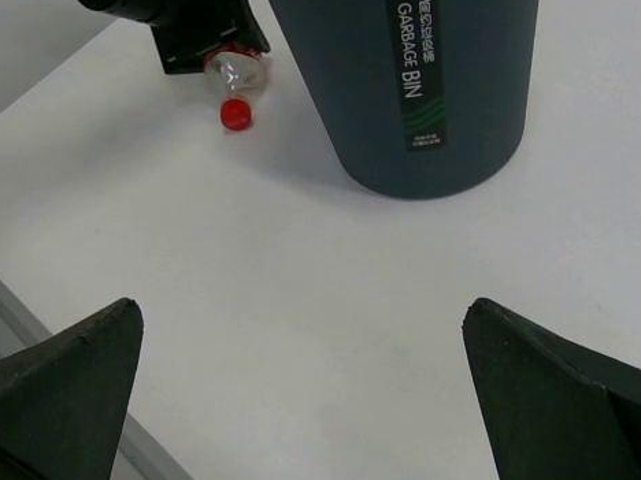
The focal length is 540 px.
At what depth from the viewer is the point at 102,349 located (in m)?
0.118

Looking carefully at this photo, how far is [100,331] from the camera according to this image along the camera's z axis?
11.8 centimetres

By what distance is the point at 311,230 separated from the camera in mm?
420

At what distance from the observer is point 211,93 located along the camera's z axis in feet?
1.827

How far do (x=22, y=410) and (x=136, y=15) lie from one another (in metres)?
0.391

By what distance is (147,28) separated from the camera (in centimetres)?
67.4

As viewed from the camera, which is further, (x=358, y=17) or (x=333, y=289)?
(x=333, y=289)

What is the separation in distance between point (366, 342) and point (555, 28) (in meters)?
0.341

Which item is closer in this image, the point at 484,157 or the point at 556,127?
the point at 484,157

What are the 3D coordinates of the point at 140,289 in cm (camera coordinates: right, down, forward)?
(-14.4, 4.0, 43.0)

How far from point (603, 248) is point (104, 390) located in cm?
32.8

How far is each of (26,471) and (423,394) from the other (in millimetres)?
269

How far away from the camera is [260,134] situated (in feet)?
1.636

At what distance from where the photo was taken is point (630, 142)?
0.391 meters

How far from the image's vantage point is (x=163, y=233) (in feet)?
1.504

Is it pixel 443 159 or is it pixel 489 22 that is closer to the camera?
pixel 489 22

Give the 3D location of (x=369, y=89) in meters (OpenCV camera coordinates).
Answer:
(0.029, -0.090, 0.323)

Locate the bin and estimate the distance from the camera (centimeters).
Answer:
(454,48), 29.6 centimeters
